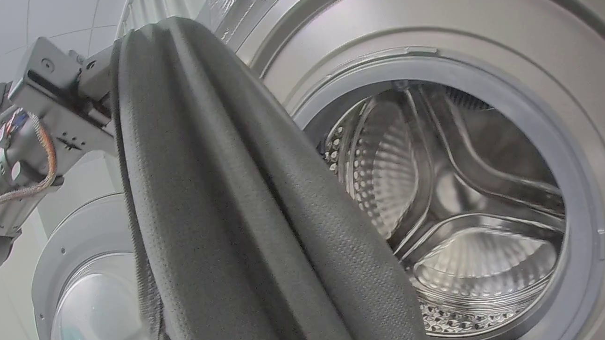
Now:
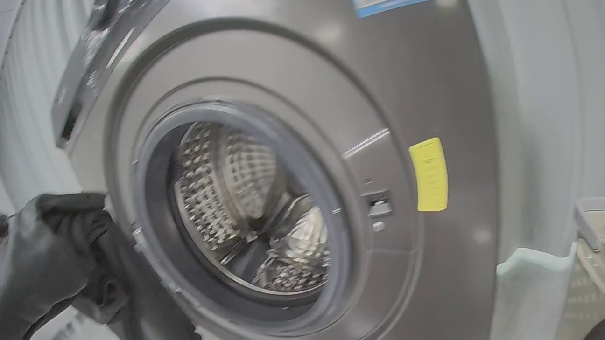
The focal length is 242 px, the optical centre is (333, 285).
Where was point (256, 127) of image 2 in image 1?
[503, 96]
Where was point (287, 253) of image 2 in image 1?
[417, 285]
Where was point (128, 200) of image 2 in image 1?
hidden
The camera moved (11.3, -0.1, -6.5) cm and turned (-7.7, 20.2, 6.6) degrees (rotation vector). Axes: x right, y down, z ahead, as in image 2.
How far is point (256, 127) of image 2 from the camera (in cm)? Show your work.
In image 1: (503, 96)
Lens distortion: too large to triangulate
Depth by eye ≈ 17.9 cm
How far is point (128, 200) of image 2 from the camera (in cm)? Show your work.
In image 1: hidden, so can't triangulate
Depth by eye ≈ 29.3 cm
